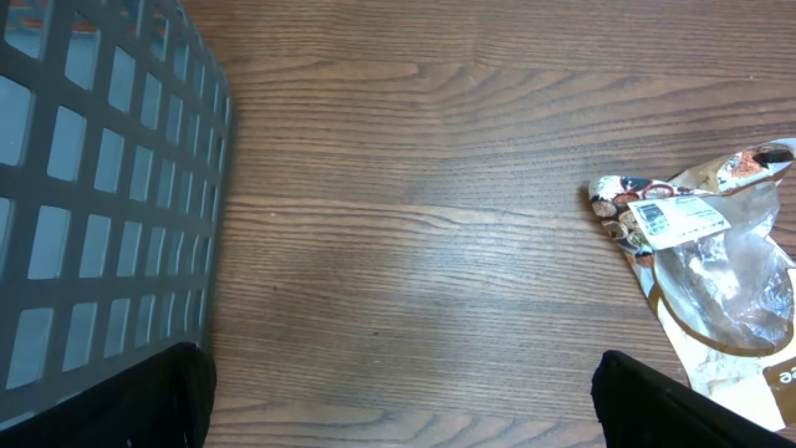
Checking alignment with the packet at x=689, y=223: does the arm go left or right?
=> Easy: right.
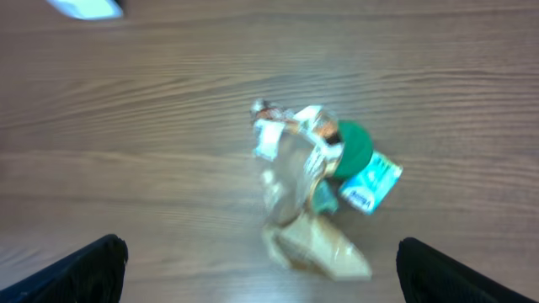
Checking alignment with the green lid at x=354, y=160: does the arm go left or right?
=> Easy: right.
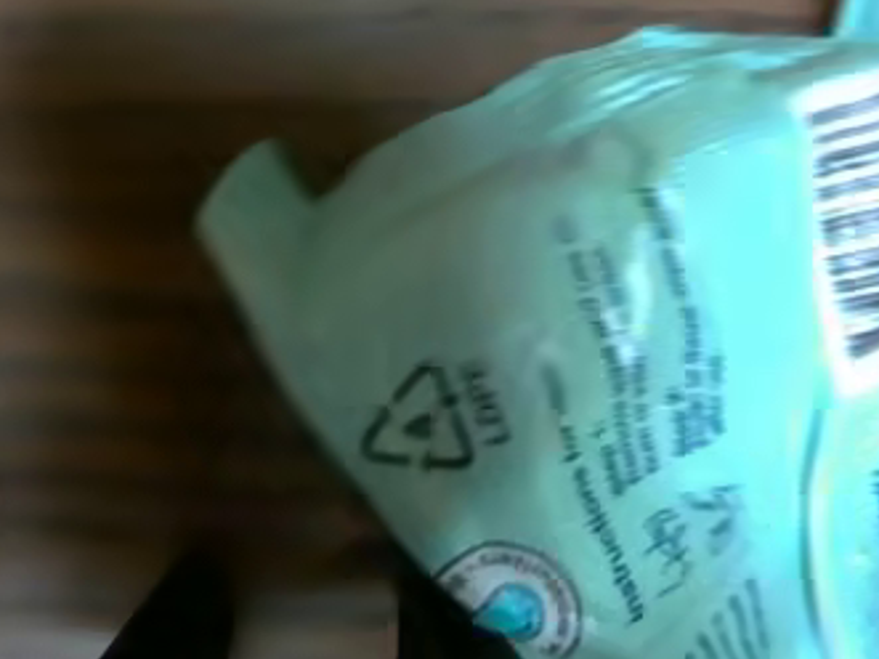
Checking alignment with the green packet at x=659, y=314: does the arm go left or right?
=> Easy: right.
